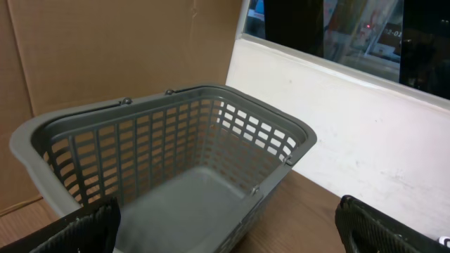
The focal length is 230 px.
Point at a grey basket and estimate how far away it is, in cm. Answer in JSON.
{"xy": [200, 136], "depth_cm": 62.1}
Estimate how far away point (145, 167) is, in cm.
50.1
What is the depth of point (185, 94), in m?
0.52
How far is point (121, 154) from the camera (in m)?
0.43
